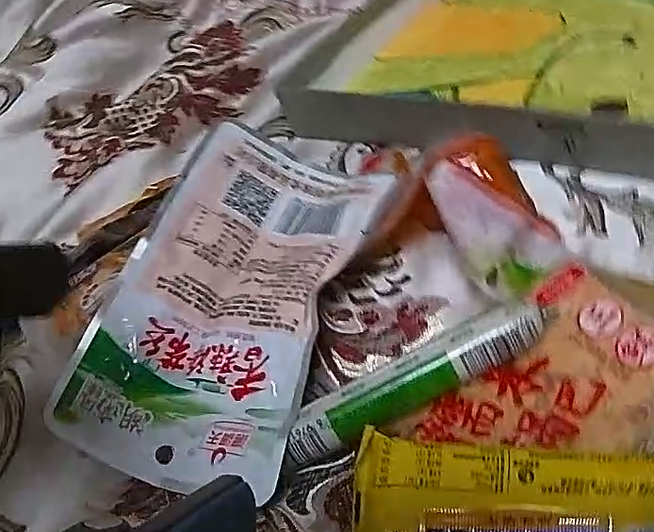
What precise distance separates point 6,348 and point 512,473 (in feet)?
0.777

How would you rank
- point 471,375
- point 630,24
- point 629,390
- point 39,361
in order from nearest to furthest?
point 629,390, point 471,375, point 39,361, point 630,24

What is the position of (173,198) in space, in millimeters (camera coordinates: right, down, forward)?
(-66, -29, 295)

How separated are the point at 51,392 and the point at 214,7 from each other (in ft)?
1.381

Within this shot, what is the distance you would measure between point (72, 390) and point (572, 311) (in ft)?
0.620

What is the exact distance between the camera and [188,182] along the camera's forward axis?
300 millimetres

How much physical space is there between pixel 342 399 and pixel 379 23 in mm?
320

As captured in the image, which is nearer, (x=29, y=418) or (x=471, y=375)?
(x=471, y=375)

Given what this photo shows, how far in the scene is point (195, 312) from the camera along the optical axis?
28.1 centimetres

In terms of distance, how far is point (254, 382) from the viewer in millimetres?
256

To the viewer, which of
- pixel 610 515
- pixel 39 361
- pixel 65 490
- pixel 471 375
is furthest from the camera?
pixel 39 361

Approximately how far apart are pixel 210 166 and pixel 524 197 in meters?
0.136

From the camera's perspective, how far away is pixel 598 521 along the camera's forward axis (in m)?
0.177

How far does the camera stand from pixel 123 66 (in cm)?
53.3

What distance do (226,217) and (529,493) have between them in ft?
0.576

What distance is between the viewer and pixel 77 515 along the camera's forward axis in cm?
24.8

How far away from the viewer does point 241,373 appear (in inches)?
10.28

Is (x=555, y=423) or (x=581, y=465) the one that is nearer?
(x=581, y=465)

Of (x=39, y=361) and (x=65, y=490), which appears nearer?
(x=65, y=490)

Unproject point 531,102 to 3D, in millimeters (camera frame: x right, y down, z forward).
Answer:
(109, -91, 369)

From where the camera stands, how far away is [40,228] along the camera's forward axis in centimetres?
39.4

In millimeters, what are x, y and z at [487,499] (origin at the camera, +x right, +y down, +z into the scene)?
(43, 65, 185)

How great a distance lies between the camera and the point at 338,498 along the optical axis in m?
0.234
